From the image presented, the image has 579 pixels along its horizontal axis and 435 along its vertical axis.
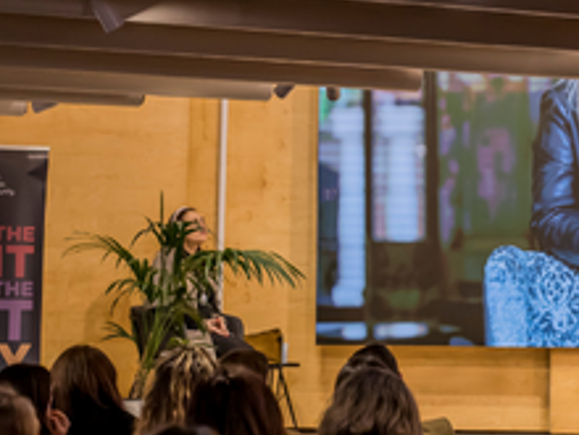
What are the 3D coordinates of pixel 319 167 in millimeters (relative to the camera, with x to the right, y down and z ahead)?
(207, -338, 8112)

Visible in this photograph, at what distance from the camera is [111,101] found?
6.59 m

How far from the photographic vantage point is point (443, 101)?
26.0 ft

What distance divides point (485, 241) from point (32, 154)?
114 inches

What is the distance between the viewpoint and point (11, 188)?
7183 millimetres

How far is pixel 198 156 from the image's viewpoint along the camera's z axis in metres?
8.31

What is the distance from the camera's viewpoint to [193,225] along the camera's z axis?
286 inches

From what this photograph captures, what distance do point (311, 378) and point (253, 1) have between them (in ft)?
14.5

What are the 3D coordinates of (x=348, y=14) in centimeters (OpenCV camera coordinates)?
(20, -70, 411)

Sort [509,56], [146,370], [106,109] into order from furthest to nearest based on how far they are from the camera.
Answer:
[106,109], [146,370], [509,56]

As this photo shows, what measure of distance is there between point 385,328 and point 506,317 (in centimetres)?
81

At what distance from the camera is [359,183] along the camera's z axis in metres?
8.05

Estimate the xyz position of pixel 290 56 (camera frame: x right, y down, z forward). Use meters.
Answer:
(0.01, -0.63, 4.69)

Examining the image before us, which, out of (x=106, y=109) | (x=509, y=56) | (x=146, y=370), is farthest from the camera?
(x=106, y=109)

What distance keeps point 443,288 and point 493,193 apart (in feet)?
2.35

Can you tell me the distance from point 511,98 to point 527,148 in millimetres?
353

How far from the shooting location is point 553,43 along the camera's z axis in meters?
4.39

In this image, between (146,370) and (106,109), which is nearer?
(146,370)

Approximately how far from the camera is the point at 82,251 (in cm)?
833

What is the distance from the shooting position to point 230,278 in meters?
8.15

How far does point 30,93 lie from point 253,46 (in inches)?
81.3

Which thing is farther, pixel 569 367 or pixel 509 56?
pixel 569 367

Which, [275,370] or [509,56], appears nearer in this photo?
[509,56]
